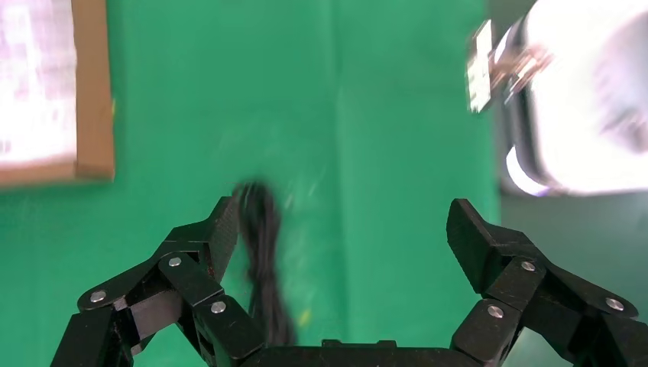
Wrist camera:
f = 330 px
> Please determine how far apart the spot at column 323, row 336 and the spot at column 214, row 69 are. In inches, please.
11.9
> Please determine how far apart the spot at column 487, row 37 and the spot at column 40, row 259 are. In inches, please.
20.8
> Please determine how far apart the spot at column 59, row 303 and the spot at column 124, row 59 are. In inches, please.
10.6
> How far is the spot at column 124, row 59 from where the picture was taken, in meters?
0.367
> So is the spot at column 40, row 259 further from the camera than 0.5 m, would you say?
No.
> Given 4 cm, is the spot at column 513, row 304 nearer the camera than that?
No.
